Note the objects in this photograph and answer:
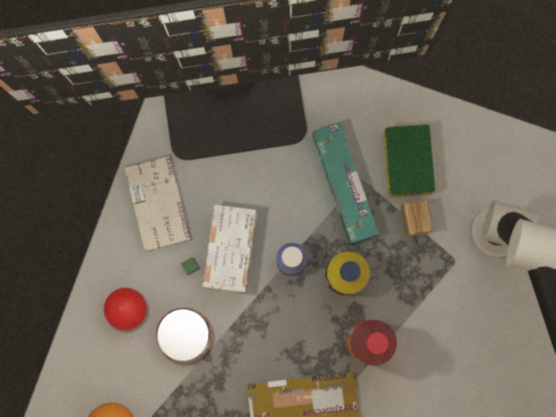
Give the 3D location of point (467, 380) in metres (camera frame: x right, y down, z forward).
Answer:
(0.297, 0.269, 1.535)

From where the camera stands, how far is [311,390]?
4.992 ft

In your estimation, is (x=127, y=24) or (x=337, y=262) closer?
(x=127, y=24)

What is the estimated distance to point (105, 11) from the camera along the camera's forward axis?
7.496 ft

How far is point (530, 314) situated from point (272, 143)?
490 mm

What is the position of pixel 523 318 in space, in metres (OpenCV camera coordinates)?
(0.387, 0.173, 1.545)

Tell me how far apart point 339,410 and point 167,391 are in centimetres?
27.0

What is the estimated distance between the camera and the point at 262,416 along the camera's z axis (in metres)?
1.52

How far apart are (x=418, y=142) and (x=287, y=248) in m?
0.28

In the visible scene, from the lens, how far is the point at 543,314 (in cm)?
121.8

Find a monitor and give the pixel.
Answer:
(212, 60)

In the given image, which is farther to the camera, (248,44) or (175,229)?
(175,229)

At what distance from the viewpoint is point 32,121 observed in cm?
225.5

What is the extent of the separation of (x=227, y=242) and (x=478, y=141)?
1.444ft

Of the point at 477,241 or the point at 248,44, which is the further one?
the point at 477,241

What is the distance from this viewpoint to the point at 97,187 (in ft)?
7.34

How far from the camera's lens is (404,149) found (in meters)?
1.54

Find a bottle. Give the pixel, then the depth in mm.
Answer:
(372, 341), 1367 mm

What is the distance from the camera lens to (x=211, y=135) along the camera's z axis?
1573mm
